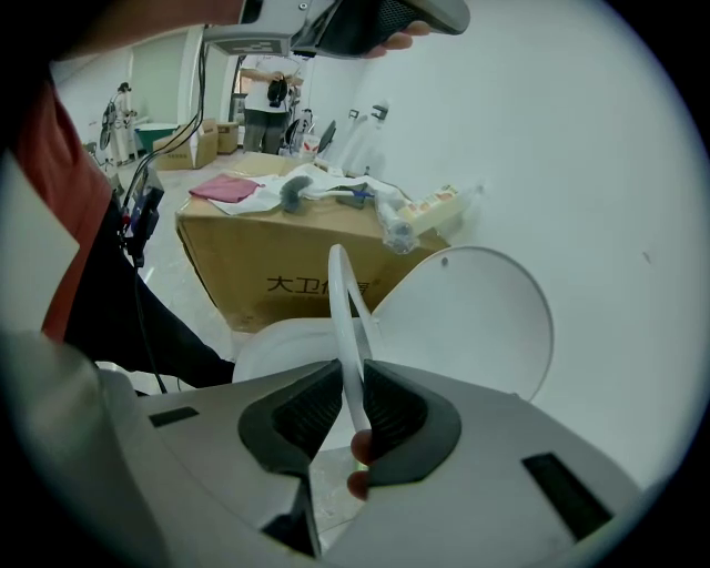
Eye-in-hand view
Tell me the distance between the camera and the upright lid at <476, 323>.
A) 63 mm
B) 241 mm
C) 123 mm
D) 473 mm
B
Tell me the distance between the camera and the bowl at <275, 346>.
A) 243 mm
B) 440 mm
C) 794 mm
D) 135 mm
B
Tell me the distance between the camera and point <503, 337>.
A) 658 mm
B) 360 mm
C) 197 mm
C
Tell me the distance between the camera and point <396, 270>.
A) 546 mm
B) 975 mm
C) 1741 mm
A
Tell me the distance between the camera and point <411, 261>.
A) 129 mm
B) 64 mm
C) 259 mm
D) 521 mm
D
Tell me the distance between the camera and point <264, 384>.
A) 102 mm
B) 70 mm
B
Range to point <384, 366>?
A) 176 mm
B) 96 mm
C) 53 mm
B
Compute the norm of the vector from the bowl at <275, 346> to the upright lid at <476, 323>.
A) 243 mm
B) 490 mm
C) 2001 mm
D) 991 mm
B
